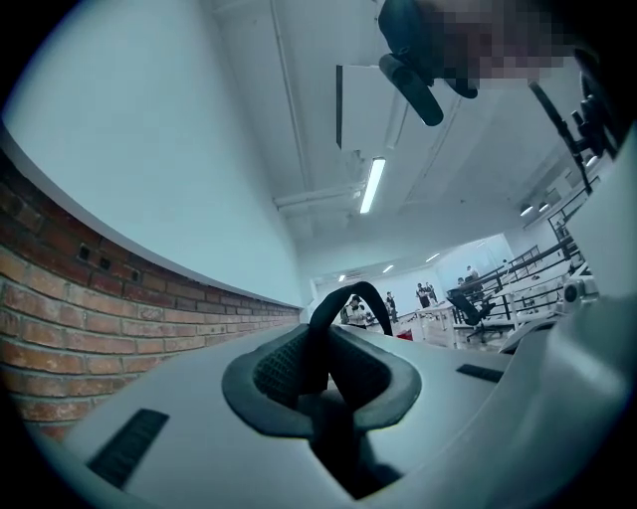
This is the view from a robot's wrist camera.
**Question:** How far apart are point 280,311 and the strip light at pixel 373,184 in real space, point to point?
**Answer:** Roughly 2.25 m.

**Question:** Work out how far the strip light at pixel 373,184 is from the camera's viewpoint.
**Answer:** Roughly 2.08 m.

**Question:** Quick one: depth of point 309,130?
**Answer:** Roughly 1.53 m.

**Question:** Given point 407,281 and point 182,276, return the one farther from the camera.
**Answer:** Point 407,281.

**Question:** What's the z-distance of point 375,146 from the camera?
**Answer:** Roughly 1.47 m.

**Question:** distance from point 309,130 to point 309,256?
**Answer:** Roughly 2.50 m.

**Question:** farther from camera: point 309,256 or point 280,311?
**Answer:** Point 309,256.

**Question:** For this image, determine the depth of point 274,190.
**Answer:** Roughly 2.11 m.

